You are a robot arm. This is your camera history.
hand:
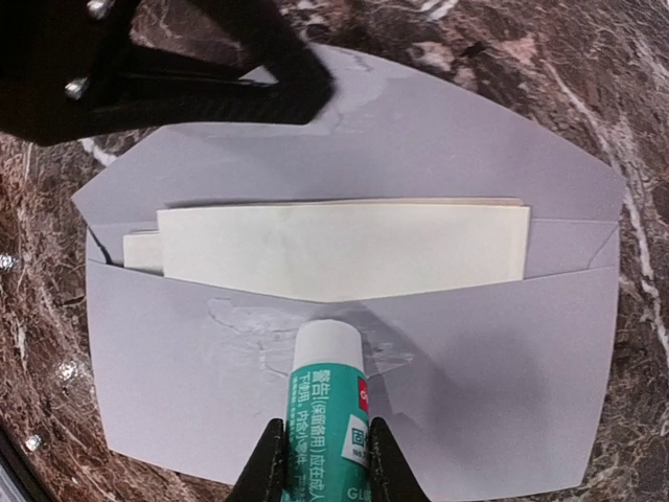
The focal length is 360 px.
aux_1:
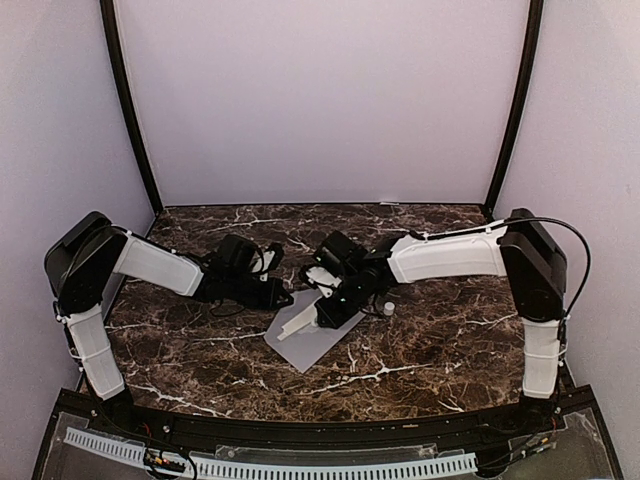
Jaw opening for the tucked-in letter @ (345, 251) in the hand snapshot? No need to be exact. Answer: Roughly 0.03 meters.
